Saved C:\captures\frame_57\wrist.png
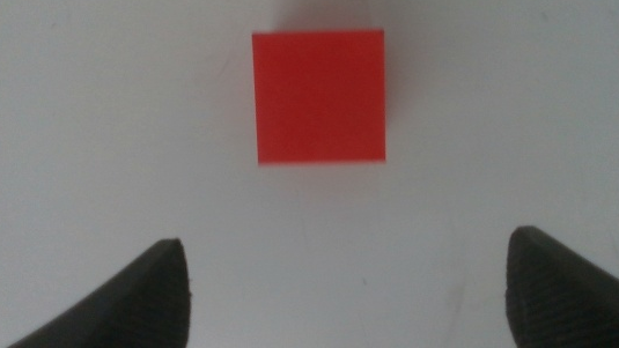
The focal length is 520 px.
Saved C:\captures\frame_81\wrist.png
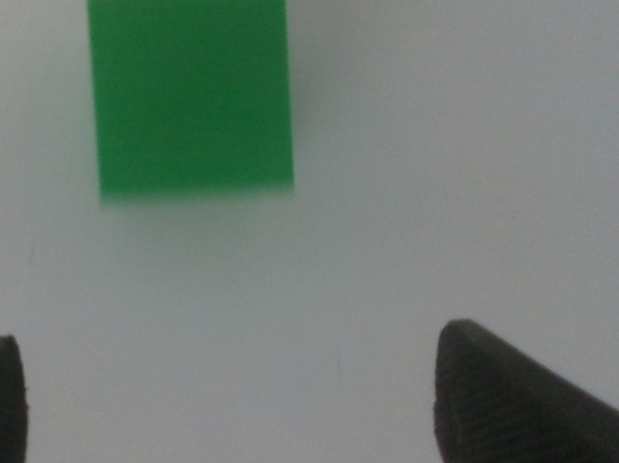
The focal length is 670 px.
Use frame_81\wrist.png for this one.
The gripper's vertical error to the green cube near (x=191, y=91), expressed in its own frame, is 4 cm up.
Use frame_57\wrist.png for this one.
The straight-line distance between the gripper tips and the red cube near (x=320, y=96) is 8 cm.
